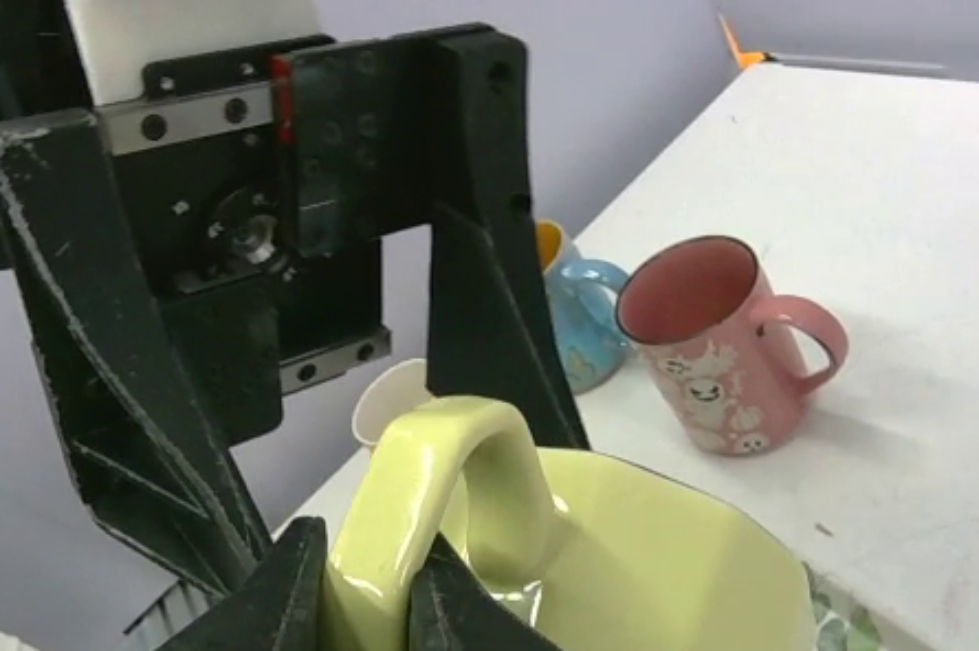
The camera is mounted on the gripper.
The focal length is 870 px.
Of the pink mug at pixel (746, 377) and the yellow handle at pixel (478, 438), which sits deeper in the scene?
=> The pink mug
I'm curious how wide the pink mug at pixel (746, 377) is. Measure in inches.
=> 3.6 inches
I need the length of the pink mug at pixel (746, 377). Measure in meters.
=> 0.135 meters
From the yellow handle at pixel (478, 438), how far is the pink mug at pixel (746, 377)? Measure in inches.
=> 16.6 inches
